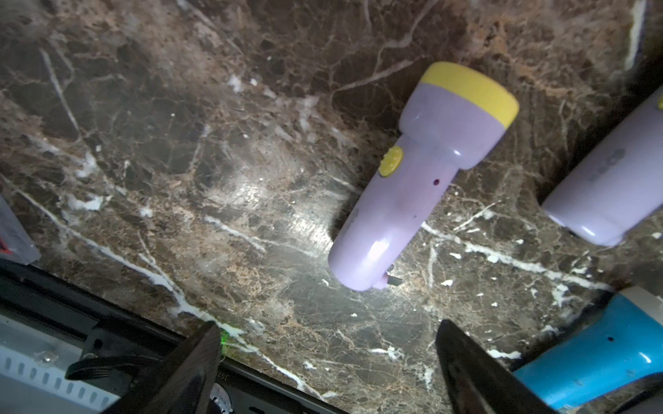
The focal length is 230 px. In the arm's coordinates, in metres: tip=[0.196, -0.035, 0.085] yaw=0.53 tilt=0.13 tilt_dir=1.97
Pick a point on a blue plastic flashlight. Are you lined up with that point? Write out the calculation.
Blue plastic flashlight: at (591, 351)
Going straight down, the gripper lands at: (323, 238)
Offset right in the image ≈ 0.194 m
Offset up in the image ≈ -0.074 m
Image right, in the arm's axes = (cos(yaw), sin(yaw)) = (cos(0.53), sin(0.53)) = (0.863, 0.506)
Image up, in the arm's axes = (-sin(yaw), cos(yaw)) = (-0.506, 0.863)
Move = offset right × image right + offset up × image up = 0.194 × (0.863, 0.506) + (-0.074) × (-0.506, 0.863) = (0.205, 0.034) m
New position = tip + move = (0.196, -0.035) + (0.205, 0.034) = (0.401, -0.001) m
Distance to move = √(0.205² + 0.034²) = 0.208 m
Lined up (within 0.02 m)? 0.208 ≥ 0.02, so no
